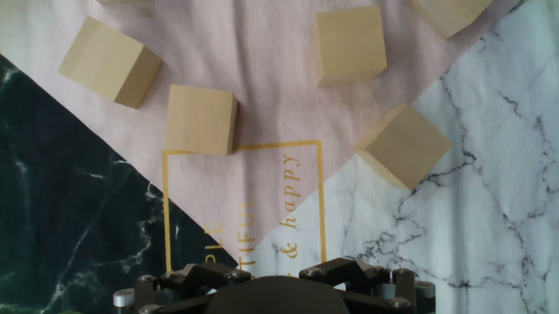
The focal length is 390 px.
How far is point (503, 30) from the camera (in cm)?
43.0
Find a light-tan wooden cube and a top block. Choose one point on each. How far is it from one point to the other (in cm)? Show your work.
Light-tan wooden cube: at (203, 107), depth ≈ 36.6 cm
Top block: at (348, 38), depth ≈ 36.8 cm
Gap in the image plane ≈ 14.9 cm
Depth gap = 36.8 - 36.6 = 0.2 cm
Straight-line distance = sqrt(gap in the image plane^2 + depth gap^2) = sqrt(14.9^2 + 0.2^2) = 14.9 cm
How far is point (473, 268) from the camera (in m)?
0.428
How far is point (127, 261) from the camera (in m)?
0.421
